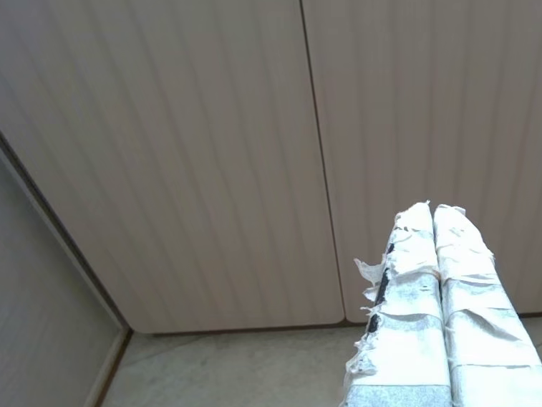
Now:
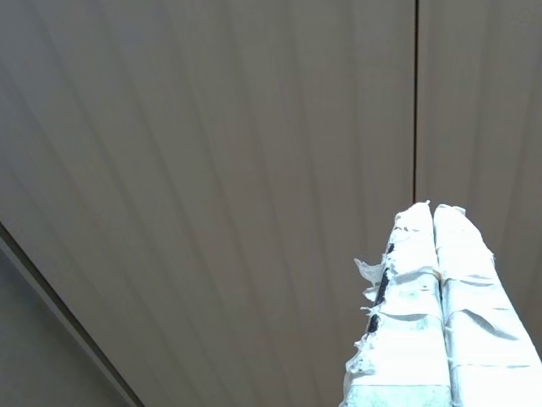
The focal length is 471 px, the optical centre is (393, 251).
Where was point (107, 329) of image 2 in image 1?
[84, 230]
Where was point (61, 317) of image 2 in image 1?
[48, 223]
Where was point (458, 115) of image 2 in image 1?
[338, 41]
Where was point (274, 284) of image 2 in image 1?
[215, 189]
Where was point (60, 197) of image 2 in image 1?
[43, 106]
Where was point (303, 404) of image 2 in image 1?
[253, 312]
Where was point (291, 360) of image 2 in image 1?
[236, 264]
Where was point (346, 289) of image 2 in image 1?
[273, 195]
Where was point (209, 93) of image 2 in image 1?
[150, 19]
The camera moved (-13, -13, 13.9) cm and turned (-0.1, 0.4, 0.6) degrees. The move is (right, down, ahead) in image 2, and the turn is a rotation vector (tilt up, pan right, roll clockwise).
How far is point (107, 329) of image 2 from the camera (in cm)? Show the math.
In image 1: (84, 230)
Lens distortion: small
Corrected for the turn = (84, 230) rotated by (0.1, -0.4, -0.6) degrees = (79, 232)
Parallax in y = 232 - 329 = -97 px
Pixels from centre = 232 - 251 = -19 px
Depth = (focal length · move down - pixels from centre · move ahead) / parallax = (471 · (-13) - (-19) · 13.9) / (-97) = (-6123 - (-264.1)) / (-97) = -5858.9 / (-97) = 60.4 cm
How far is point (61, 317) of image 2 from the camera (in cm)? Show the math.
In image 1: (48, 223)
Lens distortion: small
Corrected for the turn = (48, 223) rotated by (0.1, -0.4, -0.6) degrees = (43, 226)
Parallax in y = 226 - 317 = -91 px
Pixels from centre = 226 - 251 = -25 px
Depth = (focal length · move down - pixels from centre · move ahead) / parallax = (471 · (-13) - (-25) · 13.9) / (-91) = (-6123 - (-347.5)) / (-91) = -5775.5 / (-91) = 63.5 cm
